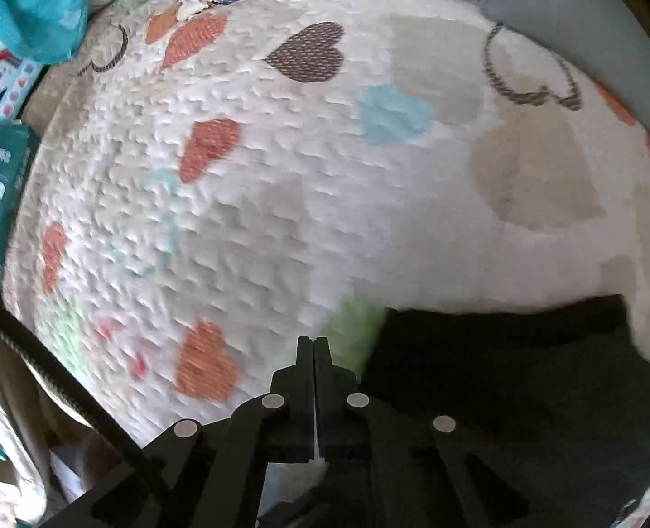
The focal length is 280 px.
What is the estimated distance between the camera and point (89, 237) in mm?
209

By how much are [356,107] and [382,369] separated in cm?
17.2

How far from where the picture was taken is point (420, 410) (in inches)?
5.25

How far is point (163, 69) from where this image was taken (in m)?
0.217

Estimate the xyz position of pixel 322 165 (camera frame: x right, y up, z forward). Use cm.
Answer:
(-0.1, 6.4, 17.5)

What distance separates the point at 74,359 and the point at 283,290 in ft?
0.856

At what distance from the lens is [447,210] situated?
0.152m

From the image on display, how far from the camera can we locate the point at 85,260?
8.10 inches

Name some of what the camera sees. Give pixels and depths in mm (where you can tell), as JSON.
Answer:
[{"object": "quilt", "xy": [264, 185], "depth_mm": 182}, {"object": "pants", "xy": [513, 381], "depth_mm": 119}, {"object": "black cable", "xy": [39, 358]}]

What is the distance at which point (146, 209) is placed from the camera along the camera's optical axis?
0.653 feet

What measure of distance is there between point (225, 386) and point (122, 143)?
260 millimetres

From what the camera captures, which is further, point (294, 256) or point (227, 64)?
point (227, 64)

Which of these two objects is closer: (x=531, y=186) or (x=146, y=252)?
(x=531, y=186)

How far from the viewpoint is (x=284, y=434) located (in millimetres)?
66

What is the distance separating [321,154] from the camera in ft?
0.577

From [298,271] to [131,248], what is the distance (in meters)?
0.153

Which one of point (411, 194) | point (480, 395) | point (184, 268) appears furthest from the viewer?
point (184, 268)

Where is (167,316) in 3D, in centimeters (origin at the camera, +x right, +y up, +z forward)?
(-11.6, -3.9, 18.1)
